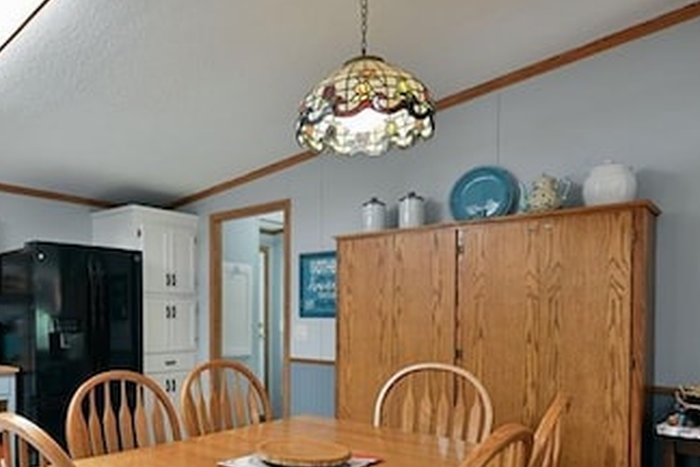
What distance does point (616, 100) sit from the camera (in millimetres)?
3393

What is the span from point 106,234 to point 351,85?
10.8ft

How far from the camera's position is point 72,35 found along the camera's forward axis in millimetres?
2455

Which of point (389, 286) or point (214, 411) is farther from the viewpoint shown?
point (389, 286)

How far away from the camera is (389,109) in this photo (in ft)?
6.19

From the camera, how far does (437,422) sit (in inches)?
96.0

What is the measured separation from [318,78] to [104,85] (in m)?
1.18

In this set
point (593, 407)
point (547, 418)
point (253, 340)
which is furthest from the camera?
point (253, 340)

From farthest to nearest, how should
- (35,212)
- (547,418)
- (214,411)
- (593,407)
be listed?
(35,212)
(593,407)
(214,411)
(547,418)

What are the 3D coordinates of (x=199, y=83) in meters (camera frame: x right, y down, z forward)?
(-0.85, -0.81, 3.12)

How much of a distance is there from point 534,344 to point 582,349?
0.19m

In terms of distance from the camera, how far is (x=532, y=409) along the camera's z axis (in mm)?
2871

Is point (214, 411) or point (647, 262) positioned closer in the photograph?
point (214, 411)

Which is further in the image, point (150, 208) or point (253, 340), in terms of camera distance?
point (253, 340)

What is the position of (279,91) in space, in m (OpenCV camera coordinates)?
(-0.45, -0.80, 3.41)

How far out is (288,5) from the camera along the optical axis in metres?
2.65

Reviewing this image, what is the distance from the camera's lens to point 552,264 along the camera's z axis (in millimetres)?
2906

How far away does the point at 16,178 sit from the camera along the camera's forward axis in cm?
380

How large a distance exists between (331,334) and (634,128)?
81.4 inches

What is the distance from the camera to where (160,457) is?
169cm

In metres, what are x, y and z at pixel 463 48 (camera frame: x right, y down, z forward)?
(0.52, -0.92, 3.32)

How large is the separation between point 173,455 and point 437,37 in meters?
2.43

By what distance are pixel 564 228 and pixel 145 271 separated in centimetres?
295
